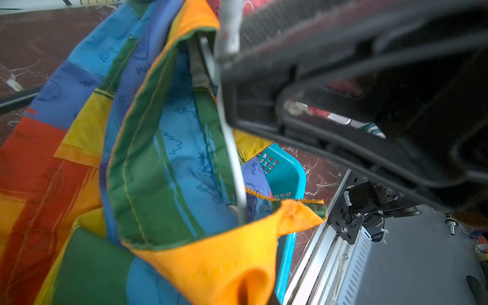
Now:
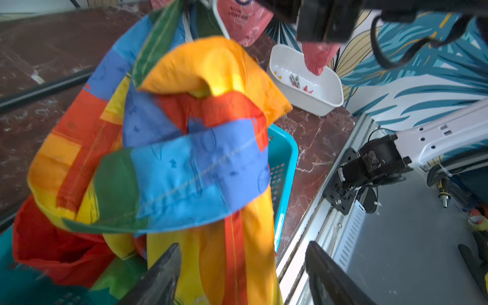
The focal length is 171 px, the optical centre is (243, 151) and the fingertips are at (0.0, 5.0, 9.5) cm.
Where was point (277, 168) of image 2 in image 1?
[281, 196]
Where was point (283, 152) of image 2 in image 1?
[289, 178]
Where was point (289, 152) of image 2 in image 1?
[296, 181]
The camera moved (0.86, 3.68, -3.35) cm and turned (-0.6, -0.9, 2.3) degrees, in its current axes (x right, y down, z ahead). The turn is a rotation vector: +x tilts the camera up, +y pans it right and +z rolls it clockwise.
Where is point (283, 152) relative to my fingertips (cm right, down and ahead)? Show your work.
Same point in image 1: (289, 178)
Lens distortion: small
Corrected for the turn = (289, 178) rotated by (0.6, 0.9, -2.3) degrees = (293, 174)
Shift in y = 174 - 152 = 22 px
Pixels from centre = 174 - 151 = 23 px
Depth = (focal length * move down - pixels from centre * move ahead) / shift = (171 * 3.68 - 23 * (-3.35)) / 22 = (629.28 - (-77.05)) / 22 = 706.33 / 22 = 32.1 cm
Right of the camera = (x - centre x) * depth / focal length = (283 - 243) * 32.1 / 171 = 7.5 cm
Down from the camera = (y - centre y) * depth / focal length = (152 - 151) * 32.1 / 171 = 0.2 cm
From the fingertips = (right, down, depth) - fingertips = (7.5, 0.2, 32.1) - (0.0, 5.0, 9.5) = (7.5, -4.8, 22.6) cm
Is that point where the fingertips would close? no
